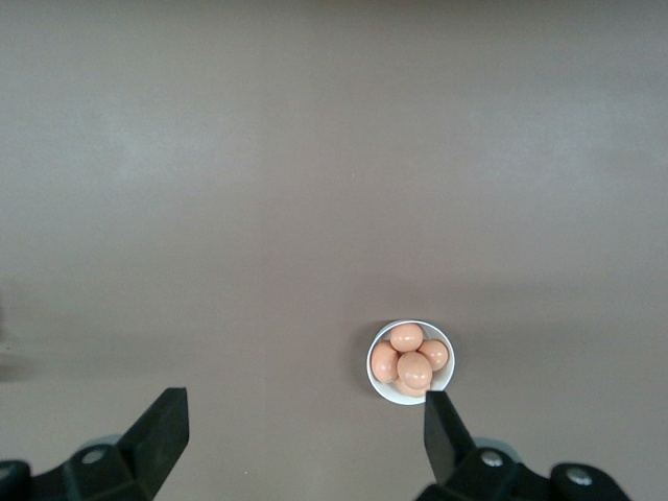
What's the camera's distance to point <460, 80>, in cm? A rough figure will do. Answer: Somewhere near 53 cm.
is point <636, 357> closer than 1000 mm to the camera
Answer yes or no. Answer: Yes
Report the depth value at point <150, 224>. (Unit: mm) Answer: I'd say 552 mm.
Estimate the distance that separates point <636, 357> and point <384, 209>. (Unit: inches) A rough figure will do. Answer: The distance is about 17 in.
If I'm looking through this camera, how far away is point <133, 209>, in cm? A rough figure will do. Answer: Looks like 55 cm.
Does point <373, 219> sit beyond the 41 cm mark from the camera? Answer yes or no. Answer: Yes
